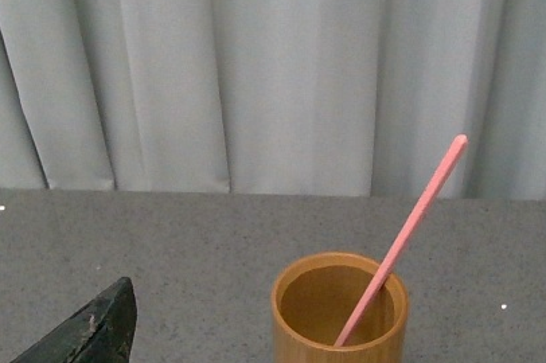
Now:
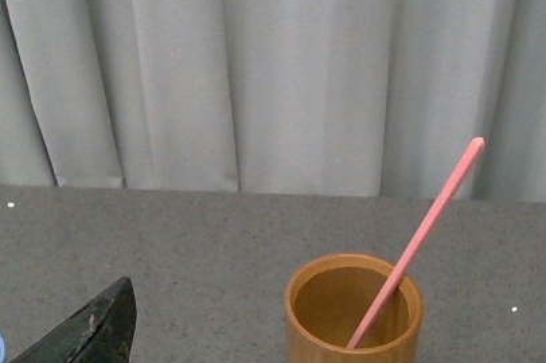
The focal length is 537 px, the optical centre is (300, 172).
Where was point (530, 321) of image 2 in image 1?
[519, 318]
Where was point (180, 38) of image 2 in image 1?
[169, 39]
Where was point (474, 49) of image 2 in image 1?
[462, 47]
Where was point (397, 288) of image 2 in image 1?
[383, 285]
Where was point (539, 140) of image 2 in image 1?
[529, 138]
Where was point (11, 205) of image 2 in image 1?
[2, 208]
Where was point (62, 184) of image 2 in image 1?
[53, 187]
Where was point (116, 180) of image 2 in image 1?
[107, 182]
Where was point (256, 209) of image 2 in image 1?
[247, 209]
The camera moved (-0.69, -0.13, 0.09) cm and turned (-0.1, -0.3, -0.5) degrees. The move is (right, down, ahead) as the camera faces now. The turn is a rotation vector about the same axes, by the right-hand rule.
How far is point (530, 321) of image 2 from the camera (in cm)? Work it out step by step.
Same point in image 1: (519, 318)
Lens distortion: small
Without the rotation = (519, 318) rotated by (0.1, 0.3, 0.5) degrees = (521, 319)
Parallax in x = 521 - 530 = -9 px, too small to triangulate
Estimated depth ≈ 46.8 cm
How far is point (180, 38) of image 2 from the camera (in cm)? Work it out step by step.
Same point in image 1: (169, 39)
Lens distortion: small
Without the rotation = (169, 39) rotated by (0.1, 0.3, 0.5) degrees = (173, 37)
Parallax in x = 173 - 180 = -7 px, too small to triangulate
Estimated depth ≈ 53.8 cm
